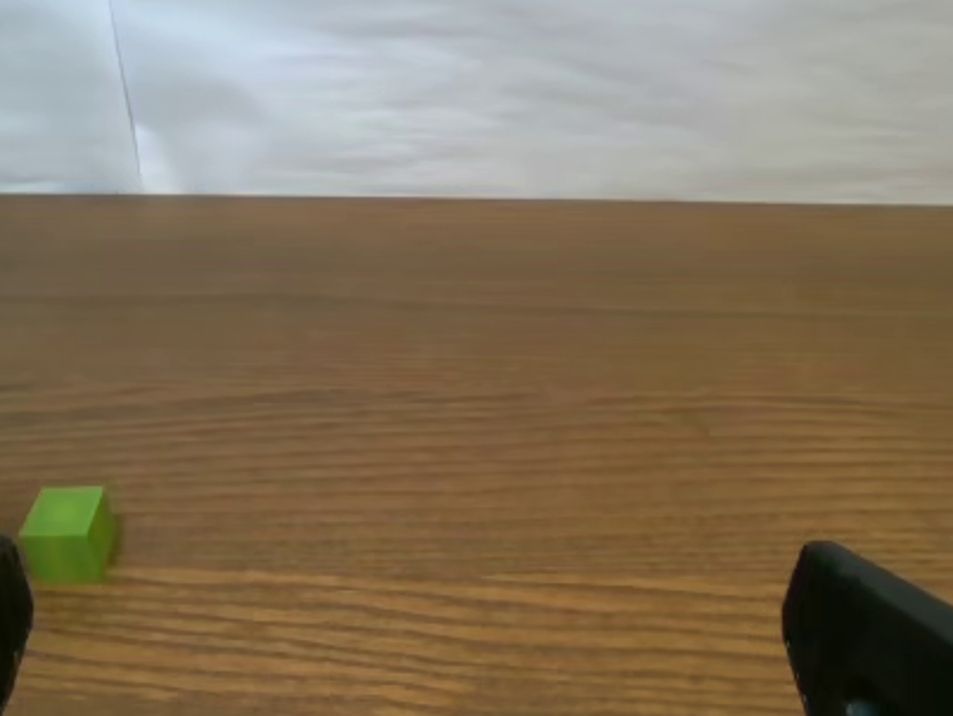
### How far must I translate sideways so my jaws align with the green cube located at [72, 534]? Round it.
Around 14 centimeters left.

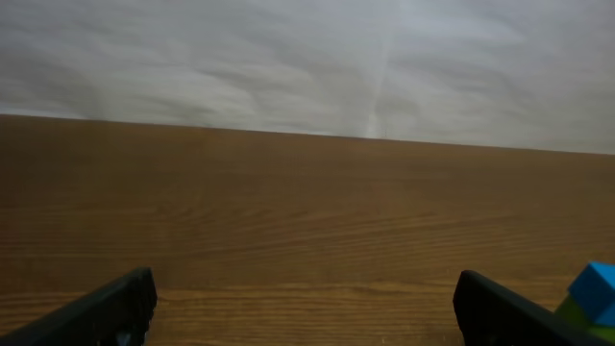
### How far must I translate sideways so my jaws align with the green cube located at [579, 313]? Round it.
Around 19 centimeters right.

